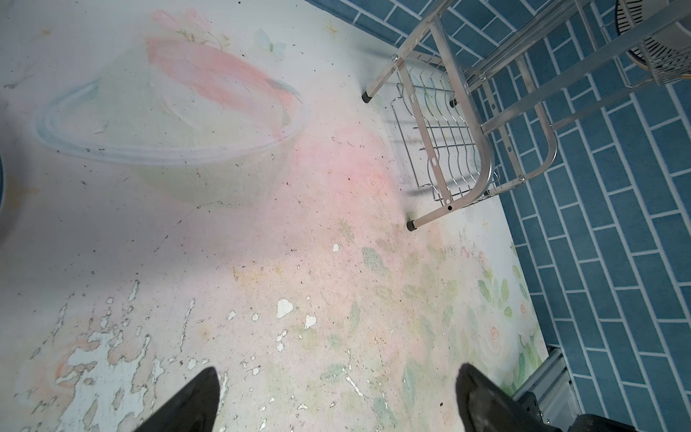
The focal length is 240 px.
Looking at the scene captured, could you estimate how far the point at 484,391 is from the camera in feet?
0.251

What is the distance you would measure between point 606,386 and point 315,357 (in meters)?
0.711

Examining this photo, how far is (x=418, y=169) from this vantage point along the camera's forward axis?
462mm

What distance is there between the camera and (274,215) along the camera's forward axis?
0.285m

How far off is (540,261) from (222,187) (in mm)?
749

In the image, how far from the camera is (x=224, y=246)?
0.249 m

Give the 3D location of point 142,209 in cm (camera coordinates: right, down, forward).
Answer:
(-17.7, -1.9, 21.9)

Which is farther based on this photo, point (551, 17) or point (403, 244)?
point (551, 17)

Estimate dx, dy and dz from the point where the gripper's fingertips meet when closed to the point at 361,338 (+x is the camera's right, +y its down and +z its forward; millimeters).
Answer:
(30, 78, 214)

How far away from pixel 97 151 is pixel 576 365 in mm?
945

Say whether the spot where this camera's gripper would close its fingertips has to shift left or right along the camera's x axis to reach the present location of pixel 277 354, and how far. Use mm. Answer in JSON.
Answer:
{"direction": "left", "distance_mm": 63}

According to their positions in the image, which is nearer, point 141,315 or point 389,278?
point 141,315

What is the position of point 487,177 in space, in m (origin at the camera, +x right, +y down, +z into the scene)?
(0.182, -0.061, 0.294)

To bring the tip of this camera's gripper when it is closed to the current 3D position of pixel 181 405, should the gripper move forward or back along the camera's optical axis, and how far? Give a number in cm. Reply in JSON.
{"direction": "back", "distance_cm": 2.3}

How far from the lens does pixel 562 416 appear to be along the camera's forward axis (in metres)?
0.530

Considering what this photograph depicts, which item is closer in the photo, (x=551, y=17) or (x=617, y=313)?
(x=617, y=313)

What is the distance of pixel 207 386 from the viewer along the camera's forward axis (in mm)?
84

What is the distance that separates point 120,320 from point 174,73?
23.7 cm

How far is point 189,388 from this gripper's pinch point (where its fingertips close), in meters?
0.052

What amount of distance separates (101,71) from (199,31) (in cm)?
11.7

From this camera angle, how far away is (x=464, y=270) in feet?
1.526

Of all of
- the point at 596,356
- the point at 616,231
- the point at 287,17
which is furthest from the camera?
the point at 596,356

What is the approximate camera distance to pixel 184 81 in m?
0.266

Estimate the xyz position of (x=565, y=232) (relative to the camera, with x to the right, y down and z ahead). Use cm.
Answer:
(54.4, 0.2, 57.6)

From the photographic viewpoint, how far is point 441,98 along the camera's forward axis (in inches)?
22.94

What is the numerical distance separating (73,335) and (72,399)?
0.040m

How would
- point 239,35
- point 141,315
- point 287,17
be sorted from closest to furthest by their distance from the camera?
point 141,315 < point 239,35 < point 287,17
